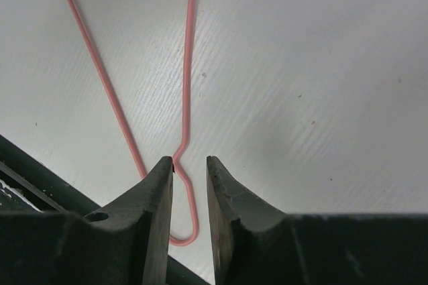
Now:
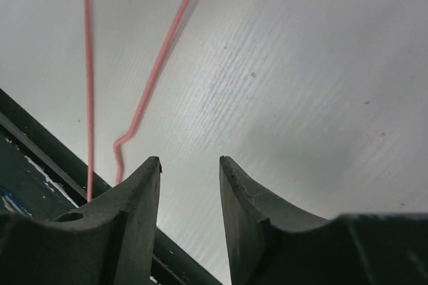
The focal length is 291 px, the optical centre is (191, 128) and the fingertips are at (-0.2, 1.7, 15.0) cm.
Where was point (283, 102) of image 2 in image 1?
[231, 98]
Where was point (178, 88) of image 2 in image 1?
[136, 88]
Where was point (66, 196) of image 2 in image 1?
[26, 200]
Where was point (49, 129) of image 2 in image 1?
[2, 134]
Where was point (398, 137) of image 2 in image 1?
[325, 123]
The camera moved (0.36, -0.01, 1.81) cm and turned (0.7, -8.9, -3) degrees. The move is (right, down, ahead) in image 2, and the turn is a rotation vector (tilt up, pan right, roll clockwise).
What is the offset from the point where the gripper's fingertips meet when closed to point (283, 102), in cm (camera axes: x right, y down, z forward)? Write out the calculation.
In image 1: (231, 98)
Lens distortion: small
With the camera's turn undone = (231, 98) rotated by (-0.7, 8.9, 3) degrees = (280, 104)
Parallax in x = 280 − 283 = -3 px, too small to triangulate
Estimated depth ≈ 18.9 cm
Right of the camera = (x − centre x) × depth ÷ focal length = (283 − 191) × 18.9 ÷ 291 = 6.0 cm
Down from the camera = (y − centre y) × depth ÷ focal length = (102 − 128) × 18.9 ÷ 291 = -1.7 cm
From the fingertips = (right, down, depth) − fingertips = (6.0, -1.7, 18.9) − (-0.2, 1.7, 15.0) = (6.2, -3.4, 3.9) cm
Between the fingers? no
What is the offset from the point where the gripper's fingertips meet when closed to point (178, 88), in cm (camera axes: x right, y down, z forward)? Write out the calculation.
In image 1: (136, 88)
Lens distortion: small
With the camera's turn undone = (136, 88) rotated by (-0.7, 8.9, 3) degrees = (184, 91)
Parallax in x = 184 − 178 = 6 px, too small to triangulate
Estimated depth ≈ 22.0 cm
Right of the camera = (x − centre x) × depth ÷ focal length = (178 − 191) × 22.0 ÷ 291 = -1.0 cm
Down from the camera = (y − centre y) × depth ÷ focal length = (88 − 128) × 22.0 ÷ 291 = -3.0 cm
From the fingertips = (right, down, depth) − fingertips = (-1.0, -3.0, 22.0) − (-0.2, 1.7, 15.0) = (-0.8, -4.7, 7.0) cm
Between the fingers? no
